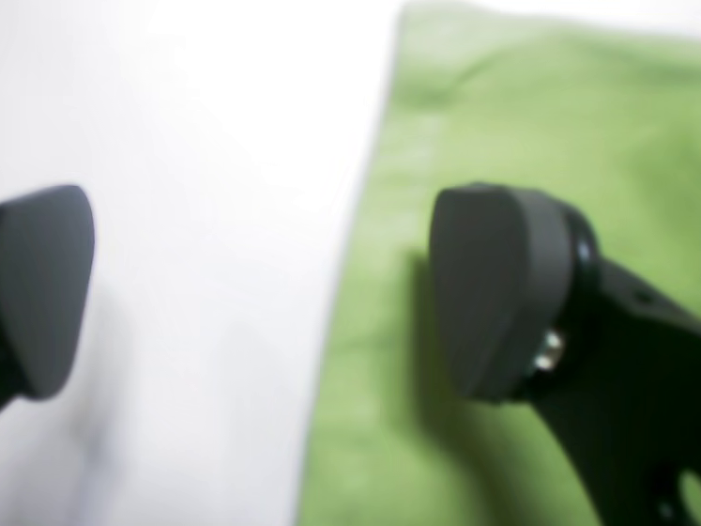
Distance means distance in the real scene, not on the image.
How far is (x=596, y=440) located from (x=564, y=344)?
0.044 feet

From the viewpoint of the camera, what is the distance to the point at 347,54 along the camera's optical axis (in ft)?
0.50

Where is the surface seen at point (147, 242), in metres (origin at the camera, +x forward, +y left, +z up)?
(0.158, 0.066, 0.007)

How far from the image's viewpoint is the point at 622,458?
2.85 inches

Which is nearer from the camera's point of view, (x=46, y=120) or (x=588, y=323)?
(x=588, y=323)

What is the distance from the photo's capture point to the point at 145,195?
0.16 metres

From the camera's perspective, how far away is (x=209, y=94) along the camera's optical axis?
6.23 inches

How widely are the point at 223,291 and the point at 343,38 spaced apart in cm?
8.5

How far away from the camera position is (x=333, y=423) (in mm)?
148

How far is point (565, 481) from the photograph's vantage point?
14.0 cm

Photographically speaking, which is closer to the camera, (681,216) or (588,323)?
(588,323)

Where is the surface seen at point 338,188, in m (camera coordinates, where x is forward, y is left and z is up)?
(0.151, 0.004, 0.022)

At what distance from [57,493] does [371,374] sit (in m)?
0.11

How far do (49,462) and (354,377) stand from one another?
10.8 centimetres

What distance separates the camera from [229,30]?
15.9cm

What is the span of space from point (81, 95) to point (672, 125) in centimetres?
17.6

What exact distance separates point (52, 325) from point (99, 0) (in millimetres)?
140

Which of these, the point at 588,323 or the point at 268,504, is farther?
the point at 268,504

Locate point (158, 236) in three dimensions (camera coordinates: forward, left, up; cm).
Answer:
(15.8, 6.2, 0.9)

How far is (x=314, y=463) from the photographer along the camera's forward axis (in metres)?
0.15

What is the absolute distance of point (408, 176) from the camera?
5.88 inches
